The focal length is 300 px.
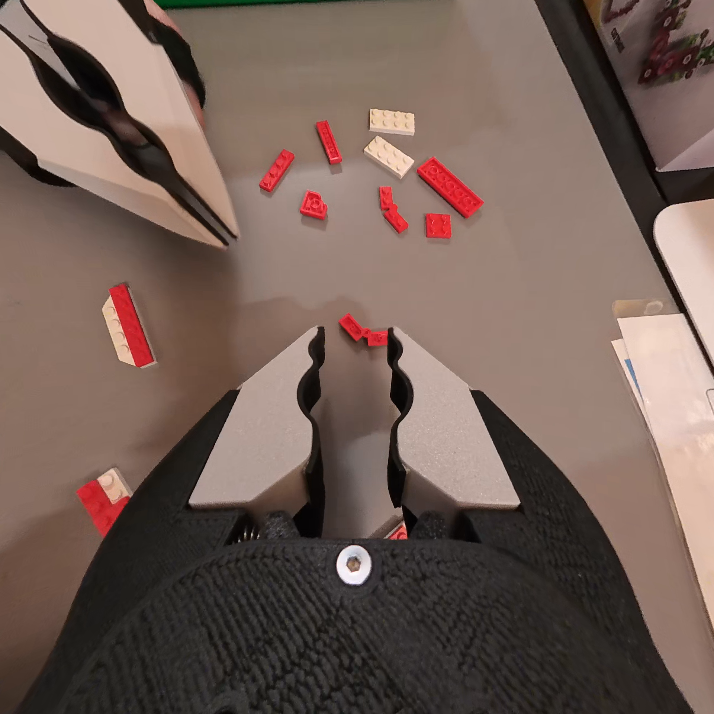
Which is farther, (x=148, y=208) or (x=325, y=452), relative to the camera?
(x=325, y=452)

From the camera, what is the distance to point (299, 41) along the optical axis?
0.225 meters

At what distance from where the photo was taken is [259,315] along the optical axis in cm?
17.6

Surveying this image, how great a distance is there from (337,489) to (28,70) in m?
0.202

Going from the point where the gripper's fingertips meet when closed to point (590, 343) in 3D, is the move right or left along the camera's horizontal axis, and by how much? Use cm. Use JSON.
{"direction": "right", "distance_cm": 14.9}

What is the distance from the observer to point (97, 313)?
168 mm

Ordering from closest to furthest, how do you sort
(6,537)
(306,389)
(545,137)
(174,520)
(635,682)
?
1. (635,682)
2. (174,520)
3. (306,389)
4. (6,537)
5. (545,137)

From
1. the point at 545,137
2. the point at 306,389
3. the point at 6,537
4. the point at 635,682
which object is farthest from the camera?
the point at 545,137

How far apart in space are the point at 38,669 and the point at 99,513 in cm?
6.6

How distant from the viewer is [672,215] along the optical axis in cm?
21.4

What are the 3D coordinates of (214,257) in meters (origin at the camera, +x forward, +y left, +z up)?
(0.181, 0.086, 0.060)

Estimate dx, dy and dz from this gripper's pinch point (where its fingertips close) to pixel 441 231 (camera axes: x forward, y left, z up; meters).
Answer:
(0.042, -0.055, 0.069)

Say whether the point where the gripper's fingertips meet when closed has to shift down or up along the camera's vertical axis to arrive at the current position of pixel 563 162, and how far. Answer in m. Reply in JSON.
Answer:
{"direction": "up", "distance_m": 0.130}

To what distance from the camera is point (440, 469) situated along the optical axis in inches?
2.77

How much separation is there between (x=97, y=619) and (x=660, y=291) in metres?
0.305

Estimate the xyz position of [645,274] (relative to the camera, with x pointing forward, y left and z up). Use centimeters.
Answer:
(20.6, -19.8, 5.7)

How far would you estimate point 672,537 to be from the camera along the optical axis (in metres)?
0.168

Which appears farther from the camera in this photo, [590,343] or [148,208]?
[590,343]

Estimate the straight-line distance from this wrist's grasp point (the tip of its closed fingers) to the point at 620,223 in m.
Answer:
0.214

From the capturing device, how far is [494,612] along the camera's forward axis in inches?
1.76

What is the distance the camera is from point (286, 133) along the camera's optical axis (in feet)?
0.675

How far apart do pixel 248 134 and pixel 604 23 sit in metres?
0.308

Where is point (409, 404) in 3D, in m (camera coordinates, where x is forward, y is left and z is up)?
(0.090, -0.016, -0.014)

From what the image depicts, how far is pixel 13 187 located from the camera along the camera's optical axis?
0.588 feet

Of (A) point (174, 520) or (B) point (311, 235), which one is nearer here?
(A) point (174, 520)

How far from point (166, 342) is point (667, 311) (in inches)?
12.52

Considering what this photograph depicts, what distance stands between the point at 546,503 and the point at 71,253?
0.250m
